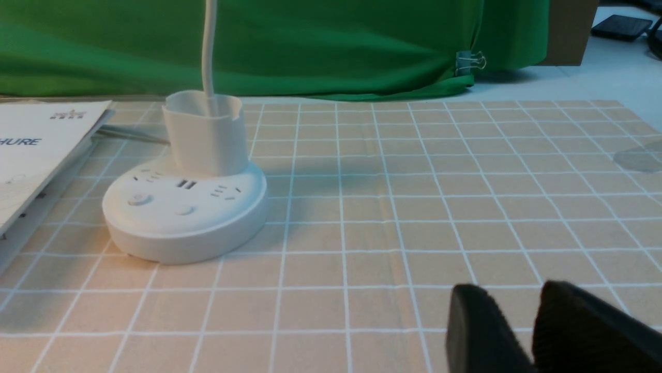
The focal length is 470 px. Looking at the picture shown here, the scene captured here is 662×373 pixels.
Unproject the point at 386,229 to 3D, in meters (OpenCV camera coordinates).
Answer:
(0.047, 0.032, 0.397)

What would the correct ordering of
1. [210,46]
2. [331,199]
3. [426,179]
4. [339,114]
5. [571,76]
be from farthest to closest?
[571,76] > [339,114] > [426,179] > [331,199] > [210,46]

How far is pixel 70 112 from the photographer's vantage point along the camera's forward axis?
0.494 meters

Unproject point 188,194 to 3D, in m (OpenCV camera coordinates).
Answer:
(-0.116, 0.003, 0.384)

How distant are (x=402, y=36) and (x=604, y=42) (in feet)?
1.562

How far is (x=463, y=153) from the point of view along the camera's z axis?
50.9cm

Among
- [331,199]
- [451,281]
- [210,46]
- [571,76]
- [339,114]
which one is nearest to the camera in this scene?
[451,281]

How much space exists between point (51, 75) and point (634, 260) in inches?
27.00

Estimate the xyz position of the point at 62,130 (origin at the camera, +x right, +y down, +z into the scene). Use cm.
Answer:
(-26.2, -5.9, 45.9)

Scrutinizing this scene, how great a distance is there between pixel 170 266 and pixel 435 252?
0.674 ft

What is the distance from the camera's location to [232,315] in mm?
318

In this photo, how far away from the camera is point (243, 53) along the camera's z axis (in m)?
0.613

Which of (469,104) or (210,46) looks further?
(469,104)

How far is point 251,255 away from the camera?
0.368 metres

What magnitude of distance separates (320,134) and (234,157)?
0.161m

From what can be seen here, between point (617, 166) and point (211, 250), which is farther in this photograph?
point (617, 166)

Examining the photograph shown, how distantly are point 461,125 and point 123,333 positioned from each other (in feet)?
1.399

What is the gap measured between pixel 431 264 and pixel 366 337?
87 mm

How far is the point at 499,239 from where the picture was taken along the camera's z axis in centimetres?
38.8

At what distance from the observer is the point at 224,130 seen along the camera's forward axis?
38.4cm

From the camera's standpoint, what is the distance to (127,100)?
61.8 cm

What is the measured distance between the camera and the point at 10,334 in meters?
0.303

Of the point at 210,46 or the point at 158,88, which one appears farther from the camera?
the point at 158,88
